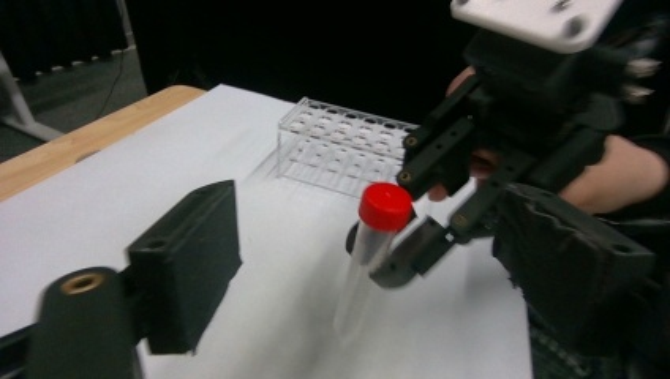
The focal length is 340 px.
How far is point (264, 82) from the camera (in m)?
1.208
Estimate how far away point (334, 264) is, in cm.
32.2
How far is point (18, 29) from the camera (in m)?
1.716
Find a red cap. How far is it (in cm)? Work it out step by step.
Pixel: (384, 209)
Endpoints: (359, 207), (411, 207)
Apparent size = 411 - 359 = 52 px
Real size ≈ 2.2 cm
Distance from the camera = focal length · real size / apparent size = 340 · 2.2 / 52 = 14.4 cm
